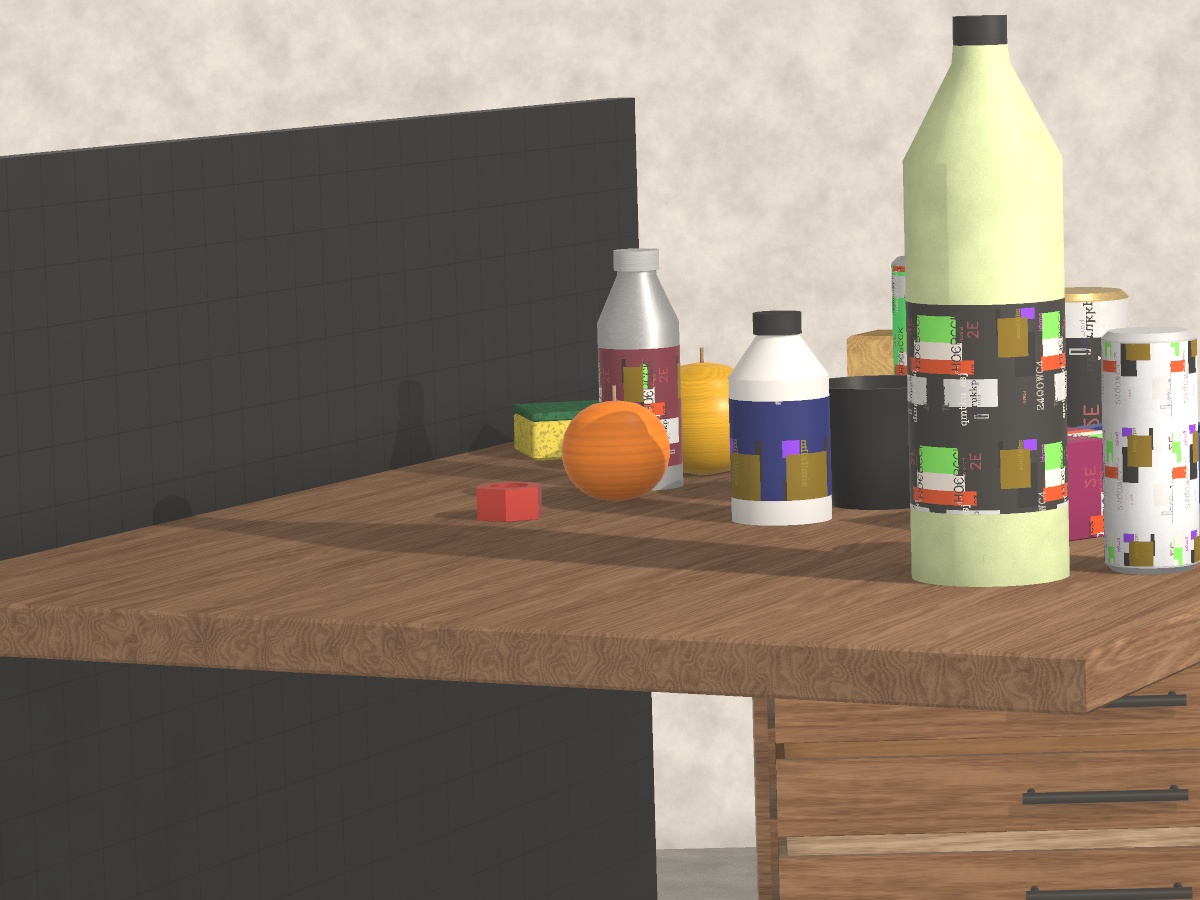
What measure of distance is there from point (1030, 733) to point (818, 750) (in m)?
0.273

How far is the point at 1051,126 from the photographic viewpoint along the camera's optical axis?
5.546 metres

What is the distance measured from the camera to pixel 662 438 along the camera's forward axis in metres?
2.912

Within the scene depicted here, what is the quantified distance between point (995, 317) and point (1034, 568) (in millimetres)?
141

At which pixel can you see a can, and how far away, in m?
(1150, 450), 2.511 m

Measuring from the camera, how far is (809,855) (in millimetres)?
4273

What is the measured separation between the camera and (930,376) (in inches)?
98.28

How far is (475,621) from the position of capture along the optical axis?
95.36 inches

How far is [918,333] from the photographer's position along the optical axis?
2502 mm

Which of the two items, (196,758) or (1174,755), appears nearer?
(196,758)

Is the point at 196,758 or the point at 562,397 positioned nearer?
the point at 196,758

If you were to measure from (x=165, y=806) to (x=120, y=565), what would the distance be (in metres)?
0.260

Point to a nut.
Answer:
(509, 501)

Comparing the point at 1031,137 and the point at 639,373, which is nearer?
the point at 1031,137

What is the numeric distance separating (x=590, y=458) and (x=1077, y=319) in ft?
1.087

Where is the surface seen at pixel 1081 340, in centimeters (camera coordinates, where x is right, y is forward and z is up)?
(31.2, 294.6, 7.1)

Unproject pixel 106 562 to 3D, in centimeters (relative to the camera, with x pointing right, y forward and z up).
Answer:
(-29.3, 270.2, -6.7)

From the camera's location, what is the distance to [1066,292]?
2.963 m

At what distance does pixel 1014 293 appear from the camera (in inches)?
97.56
